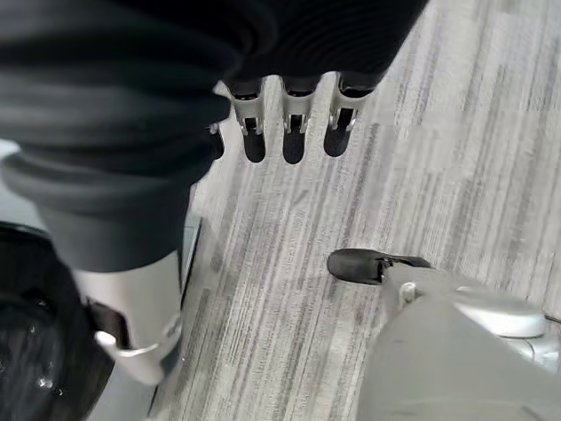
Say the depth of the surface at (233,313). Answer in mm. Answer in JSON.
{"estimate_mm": 622}
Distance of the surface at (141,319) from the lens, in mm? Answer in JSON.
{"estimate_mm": 67}
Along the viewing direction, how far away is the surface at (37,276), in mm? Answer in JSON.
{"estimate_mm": 340}
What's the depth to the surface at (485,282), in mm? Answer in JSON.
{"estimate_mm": 525}
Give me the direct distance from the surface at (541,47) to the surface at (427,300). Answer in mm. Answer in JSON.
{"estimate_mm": 655}
